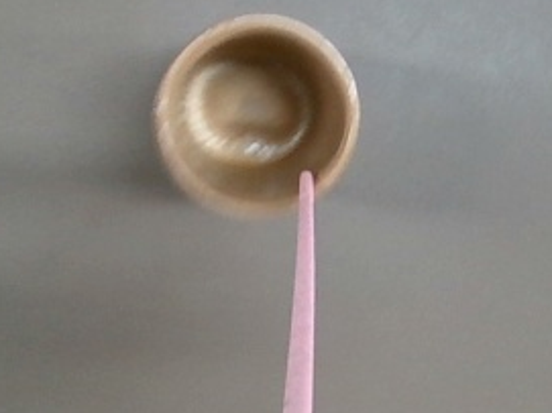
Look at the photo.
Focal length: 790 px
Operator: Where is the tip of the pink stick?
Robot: The tip of the pink stick is over the cup's rim.
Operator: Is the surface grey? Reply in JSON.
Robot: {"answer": "yes"}
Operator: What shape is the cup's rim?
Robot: Round, like a circle
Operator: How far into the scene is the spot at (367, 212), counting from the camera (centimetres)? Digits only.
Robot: 44.5
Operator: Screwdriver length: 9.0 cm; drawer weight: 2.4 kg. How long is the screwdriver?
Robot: 9.0 cm
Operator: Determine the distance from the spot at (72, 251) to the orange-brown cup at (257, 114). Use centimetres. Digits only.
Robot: 12.9
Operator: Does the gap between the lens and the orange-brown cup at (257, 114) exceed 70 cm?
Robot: no
